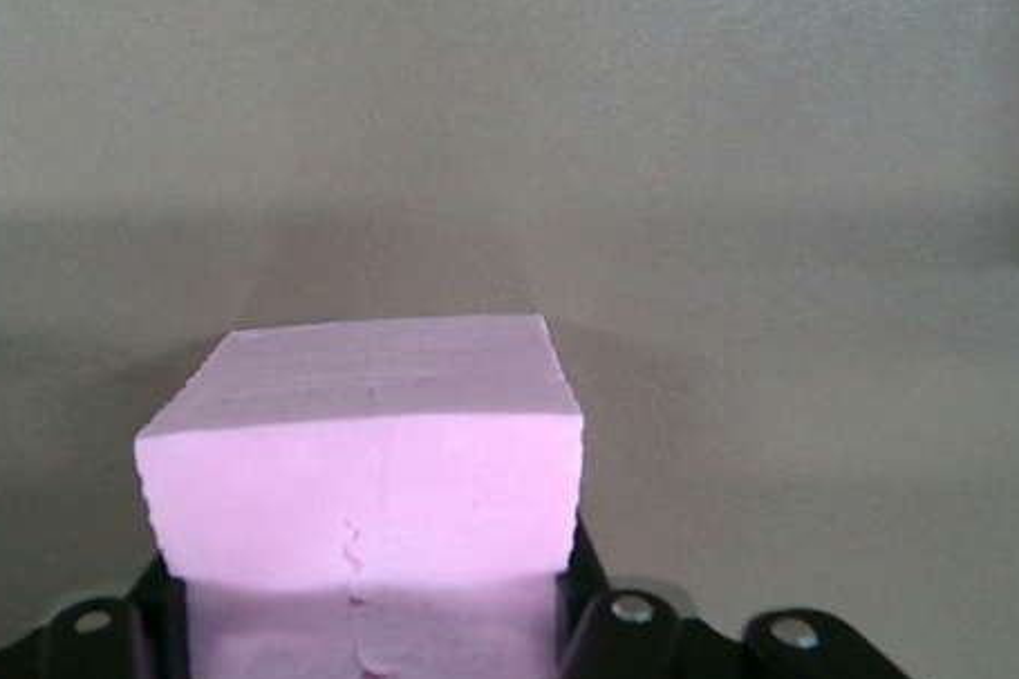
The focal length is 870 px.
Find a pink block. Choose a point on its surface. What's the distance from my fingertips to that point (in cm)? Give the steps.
Where the fingertips would meet: pixel (384, 527), depth ≈ 16.4 cm
Pink block: pixel (363, 480), depth ≈ 11.9 cm
Forward = object depth - fingertip depth = 11.9 - 16.4 = -4.5 cm
Right of the fingertips ≈ 0.0 cm
Down from the fingertips ≈ -2.3 cm
Total distance = √(forward² + right² + down²) = √((-4.5)² + 0.0² + (-2.3)²) = 5.1 cm
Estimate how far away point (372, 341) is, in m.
0.16
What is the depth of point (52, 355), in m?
0.18
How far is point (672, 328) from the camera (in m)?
0.18
